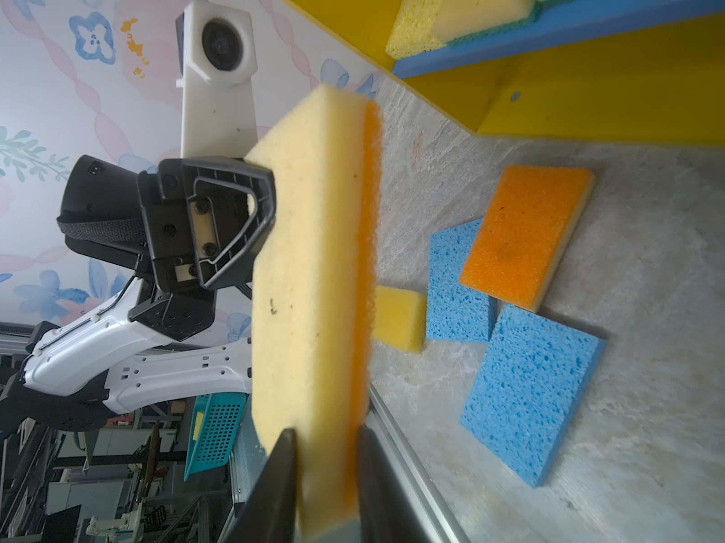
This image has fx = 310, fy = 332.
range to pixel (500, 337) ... 298 mm
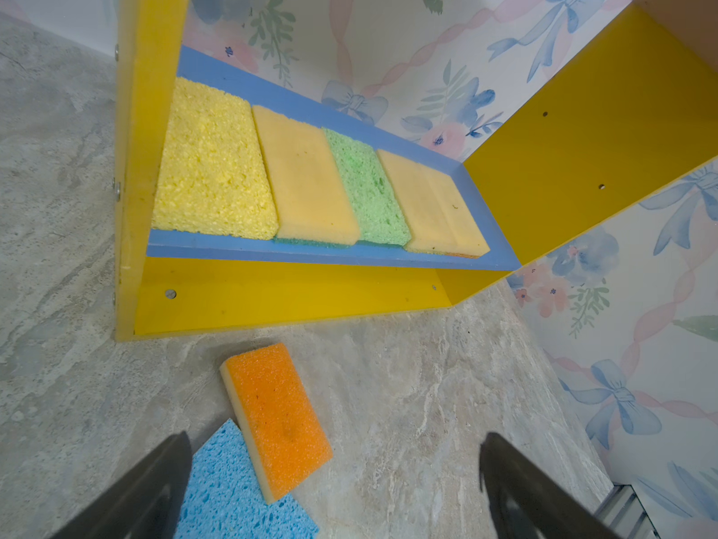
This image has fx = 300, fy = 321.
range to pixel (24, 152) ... 267 mm
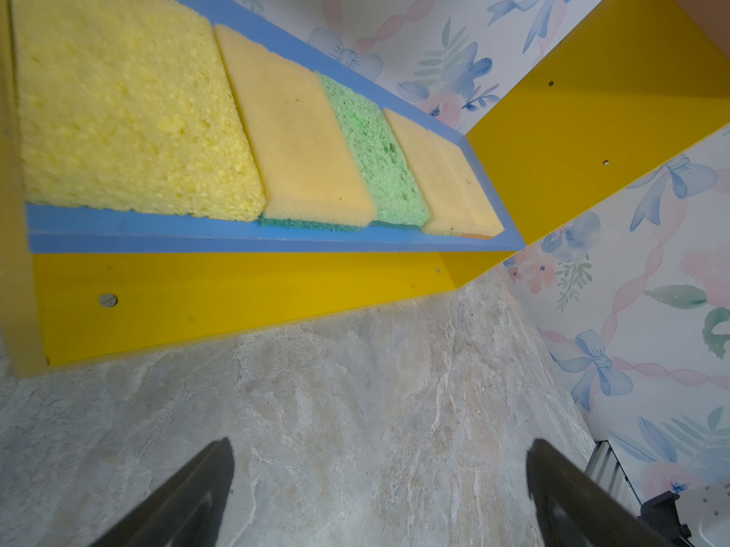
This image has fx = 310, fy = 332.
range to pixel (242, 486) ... 223 mm
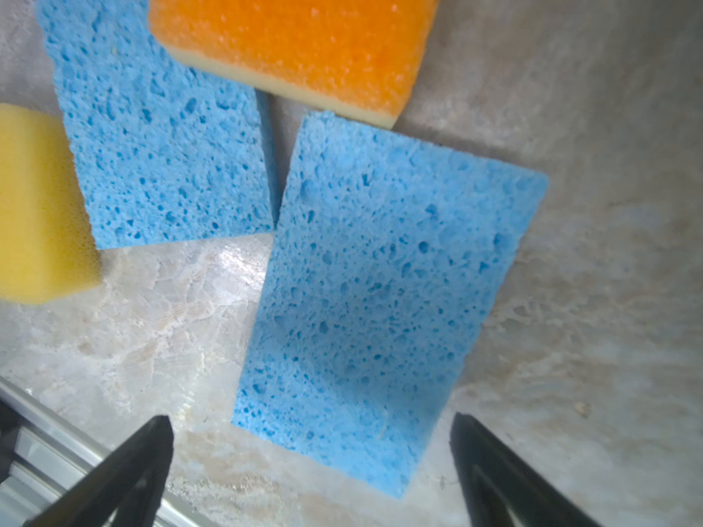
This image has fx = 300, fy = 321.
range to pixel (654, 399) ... 118 mm
